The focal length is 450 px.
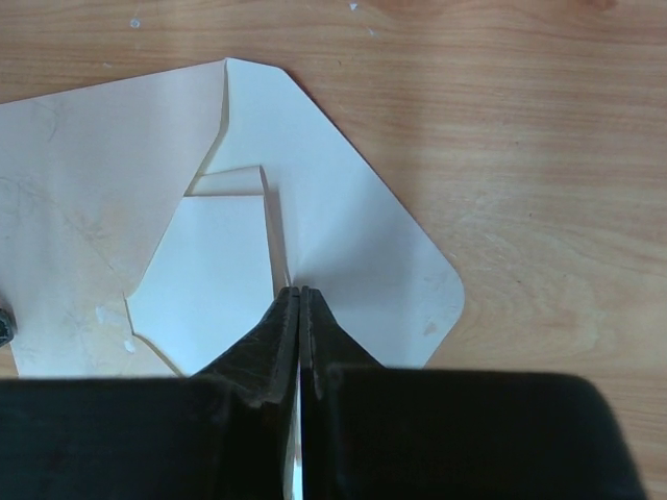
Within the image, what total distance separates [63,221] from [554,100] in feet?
0.541

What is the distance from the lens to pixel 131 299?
158mm

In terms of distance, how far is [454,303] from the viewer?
0.144 metres

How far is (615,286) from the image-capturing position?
13.9 cm

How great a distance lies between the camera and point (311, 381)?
72mm

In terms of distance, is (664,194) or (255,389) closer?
(255,389)

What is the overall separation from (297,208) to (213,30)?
0.198ft

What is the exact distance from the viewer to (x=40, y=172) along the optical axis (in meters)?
0.152

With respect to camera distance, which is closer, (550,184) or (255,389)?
(255,389)

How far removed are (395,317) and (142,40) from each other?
120 millimetres

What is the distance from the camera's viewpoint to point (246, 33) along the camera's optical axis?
133 millimetres

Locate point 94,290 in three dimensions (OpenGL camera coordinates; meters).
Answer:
(-0.089, -0.015, -0.159)

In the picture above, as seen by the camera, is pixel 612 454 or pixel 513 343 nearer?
pixel 612 454

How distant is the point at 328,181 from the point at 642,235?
0.092 meters

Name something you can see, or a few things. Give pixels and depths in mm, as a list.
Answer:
- pale letter (216, 271): 150 mm

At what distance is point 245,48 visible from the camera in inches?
5.28

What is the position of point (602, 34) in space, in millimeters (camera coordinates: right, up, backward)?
(71, 57, -123)

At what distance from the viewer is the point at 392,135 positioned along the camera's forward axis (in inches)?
5.33
